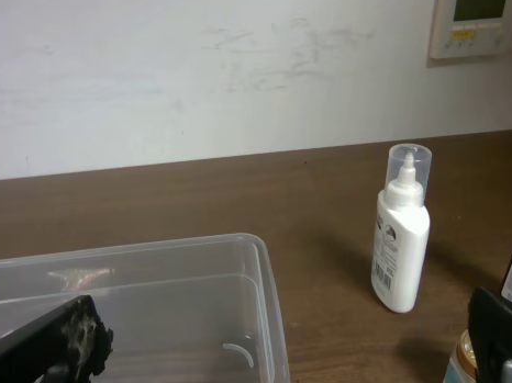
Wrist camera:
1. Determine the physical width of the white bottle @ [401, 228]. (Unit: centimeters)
3.9 centimeters
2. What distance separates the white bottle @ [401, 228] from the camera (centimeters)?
26.8 centimeters
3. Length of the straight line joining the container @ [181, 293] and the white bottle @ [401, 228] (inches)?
6.9 inches
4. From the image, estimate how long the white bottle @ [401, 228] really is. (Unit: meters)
0.143 meters
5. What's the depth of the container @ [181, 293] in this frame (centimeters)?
27.4 centimeters
